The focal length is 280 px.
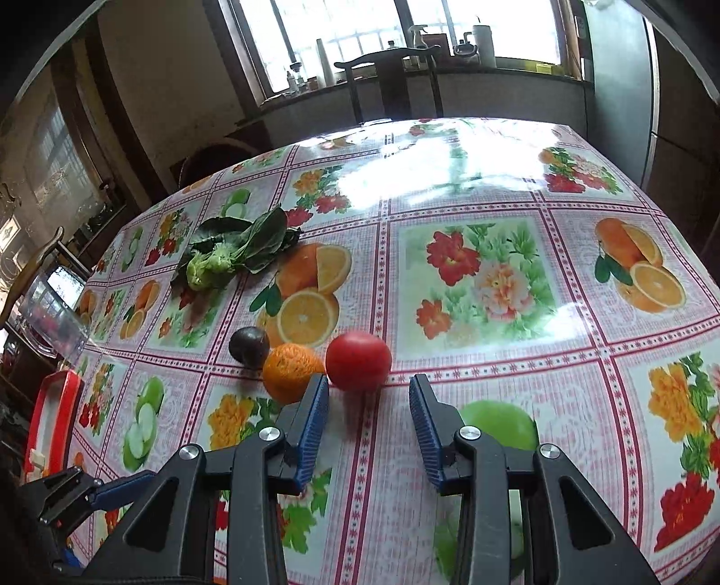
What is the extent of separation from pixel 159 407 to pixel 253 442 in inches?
6.51

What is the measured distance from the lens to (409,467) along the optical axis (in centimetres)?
11.0

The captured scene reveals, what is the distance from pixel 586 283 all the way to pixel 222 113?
5.798 ft

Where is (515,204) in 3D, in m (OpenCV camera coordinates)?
(0.112, -0.080, 0.179)

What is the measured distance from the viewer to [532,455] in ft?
0.221

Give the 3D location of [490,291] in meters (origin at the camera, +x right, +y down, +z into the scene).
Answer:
(0.073, -0.011, 0.153)

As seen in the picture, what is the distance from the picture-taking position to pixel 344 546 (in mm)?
93

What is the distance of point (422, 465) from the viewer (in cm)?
10.8

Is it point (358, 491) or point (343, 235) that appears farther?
point (343, 235)

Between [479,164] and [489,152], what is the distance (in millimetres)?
27

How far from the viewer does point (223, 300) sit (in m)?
0.220

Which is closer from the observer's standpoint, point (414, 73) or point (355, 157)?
point (355, 157)

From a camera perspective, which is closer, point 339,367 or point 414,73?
point 339,367

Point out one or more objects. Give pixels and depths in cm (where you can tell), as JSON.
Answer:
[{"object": "red-rimmed tray", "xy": [54, 419]}, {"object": "red tomato", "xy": [358, 360], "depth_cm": 12.9}, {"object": "clear plastic pitcher", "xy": [54, 311]}, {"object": "dark plum", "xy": [249, 345], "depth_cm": 15.7}, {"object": "chair", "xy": [392, 86], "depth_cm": 91.0}, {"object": "orange", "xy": [290, 371], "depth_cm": 13.1}]

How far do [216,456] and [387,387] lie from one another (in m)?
0.092

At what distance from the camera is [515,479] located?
63mm

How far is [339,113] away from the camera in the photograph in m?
1.106

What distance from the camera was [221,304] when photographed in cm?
21.8
